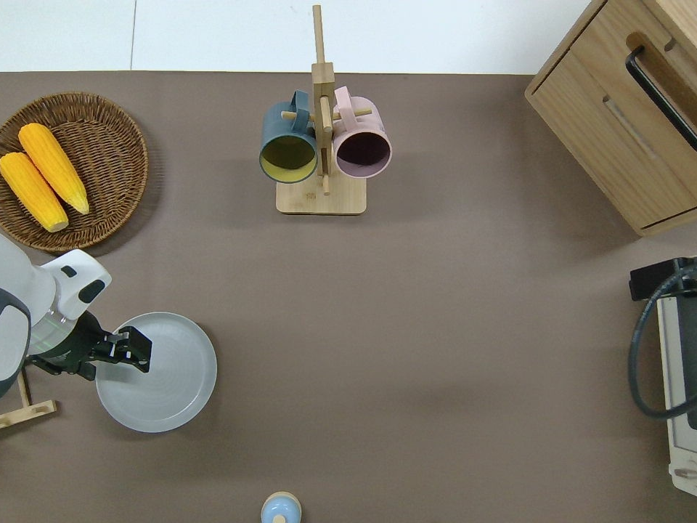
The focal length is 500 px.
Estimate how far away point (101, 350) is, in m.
0.654
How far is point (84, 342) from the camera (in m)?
0.612
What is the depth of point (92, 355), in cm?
64.9
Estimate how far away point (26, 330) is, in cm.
48.8
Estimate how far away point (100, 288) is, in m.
0.597
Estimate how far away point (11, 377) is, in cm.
46.6
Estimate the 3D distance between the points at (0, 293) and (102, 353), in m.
0.213
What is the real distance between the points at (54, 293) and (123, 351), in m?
0.158
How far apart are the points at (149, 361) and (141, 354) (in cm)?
5.8
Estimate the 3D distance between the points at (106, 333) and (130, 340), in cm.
3.3
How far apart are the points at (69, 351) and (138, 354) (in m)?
0.094
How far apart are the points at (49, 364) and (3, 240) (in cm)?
24.4
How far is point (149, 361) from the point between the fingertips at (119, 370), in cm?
5.2
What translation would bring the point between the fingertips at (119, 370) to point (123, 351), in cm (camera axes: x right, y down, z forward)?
3.0, -3.7, -5.7
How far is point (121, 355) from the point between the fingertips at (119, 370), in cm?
7.6
